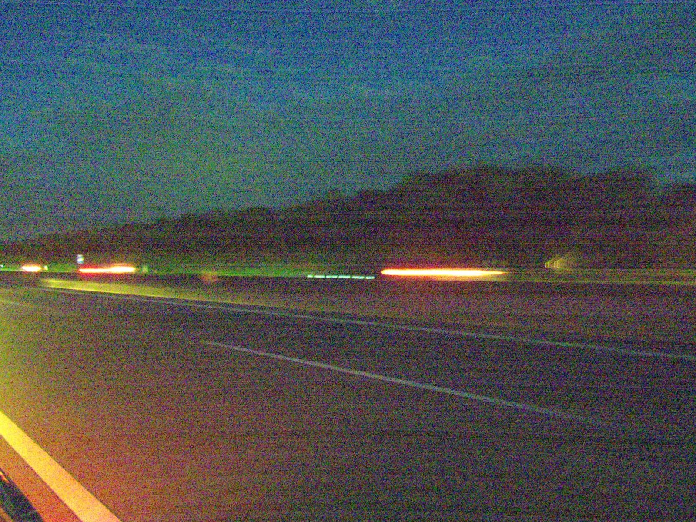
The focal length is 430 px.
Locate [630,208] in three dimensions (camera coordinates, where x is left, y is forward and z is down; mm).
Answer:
(-19740, 30784, -3576)

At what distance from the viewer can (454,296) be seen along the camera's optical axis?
10193 mm

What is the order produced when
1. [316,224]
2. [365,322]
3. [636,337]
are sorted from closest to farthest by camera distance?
[636,337], [365,322], [316,224]

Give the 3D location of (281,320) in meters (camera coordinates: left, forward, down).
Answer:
(1.69, 10.94, 1.47)

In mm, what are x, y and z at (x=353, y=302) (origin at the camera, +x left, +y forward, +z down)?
(-161, 12097, 1142)

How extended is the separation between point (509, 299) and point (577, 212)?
24.0 metres

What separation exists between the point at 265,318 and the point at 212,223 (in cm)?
5631

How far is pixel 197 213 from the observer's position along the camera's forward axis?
6687 cm

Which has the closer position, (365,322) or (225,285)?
(365,322)

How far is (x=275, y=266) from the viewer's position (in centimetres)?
4681

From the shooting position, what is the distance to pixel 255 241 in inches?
2116

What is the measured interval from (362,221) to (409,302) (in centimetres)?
3349

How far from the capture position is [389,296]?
11.4 m

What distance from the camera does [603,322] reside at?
8226 millimetres

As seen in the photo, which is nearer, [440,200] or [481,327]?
[481,327]

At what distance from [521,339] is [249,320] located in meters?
6.49

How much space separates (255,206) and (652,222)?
4760 centimetres

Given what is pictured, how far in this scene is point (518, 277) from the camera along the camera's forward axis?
13384mm

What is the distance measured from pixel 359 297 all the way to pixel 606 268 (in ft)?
71.0

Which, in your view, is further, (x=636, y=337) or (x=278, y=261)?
(x=278, y=261)

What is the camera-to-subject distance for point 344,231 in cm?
4390

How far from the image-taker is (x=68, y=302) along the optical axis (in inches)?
700

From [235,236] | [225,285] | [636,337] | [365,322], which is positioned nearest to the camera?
[636,337]
